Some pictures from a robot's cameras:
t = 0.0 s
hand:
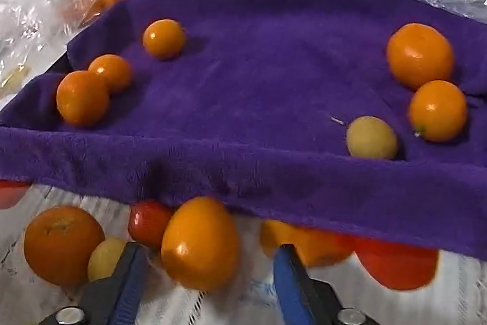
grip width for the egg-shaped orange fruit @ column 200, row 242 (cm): 3.1
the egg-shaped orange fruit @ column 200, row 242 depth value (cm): 12.6
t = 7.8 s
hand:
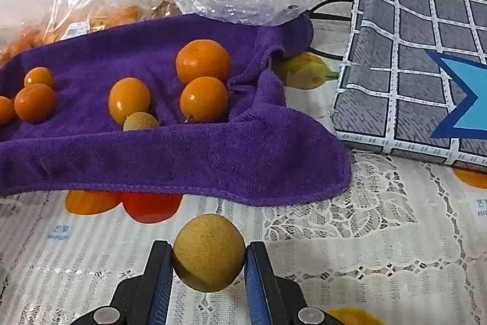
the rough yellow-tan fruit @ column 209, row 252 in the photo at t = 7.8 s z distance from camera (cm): 11.0
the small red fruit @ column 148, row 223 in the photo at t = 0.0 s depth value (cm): 14.7
